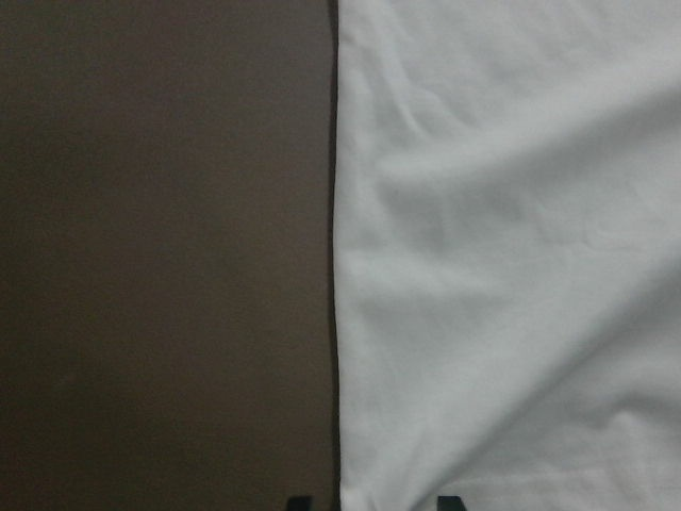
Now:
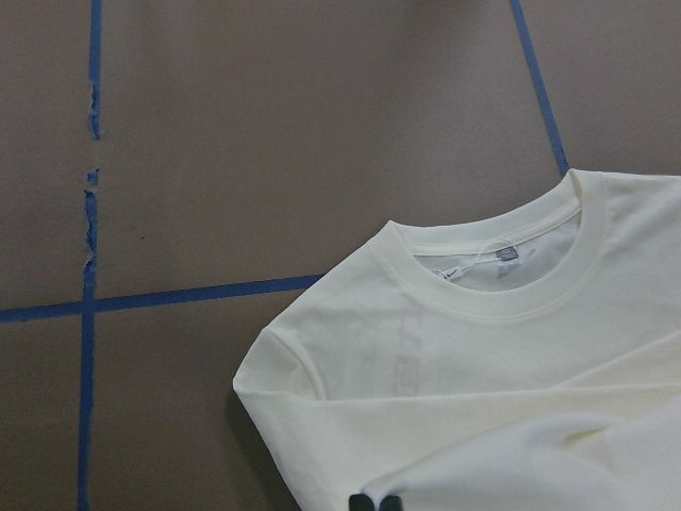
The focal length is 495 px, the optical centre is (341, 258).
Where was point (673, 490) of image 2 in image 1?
out of view
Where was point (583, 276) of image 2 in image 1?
out of view
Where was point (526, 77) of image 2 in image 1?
out of view
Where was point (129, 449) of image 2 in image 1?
out of view
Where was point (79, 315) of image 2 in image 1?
out of view
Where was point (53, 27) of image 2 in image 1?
out of view
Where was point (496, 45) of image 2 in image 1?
out of view
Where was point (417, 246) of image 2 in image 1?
out of view
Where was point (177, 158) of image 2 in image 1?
out of view
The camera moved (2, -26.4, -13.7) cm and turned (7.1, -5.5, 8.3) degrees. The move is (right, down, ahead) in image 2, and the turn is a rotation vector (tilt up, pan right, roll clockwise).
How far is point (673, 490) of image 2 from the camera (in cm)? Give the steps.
Same point in image 1: out of view, so can't triangulate
Estimated depth ≈ 30.6 cm
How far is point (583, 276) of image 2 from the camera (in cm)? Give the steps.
Same point in image 1: out of view, so can't triangulate
Estimated depth ≈ 39.8 cm
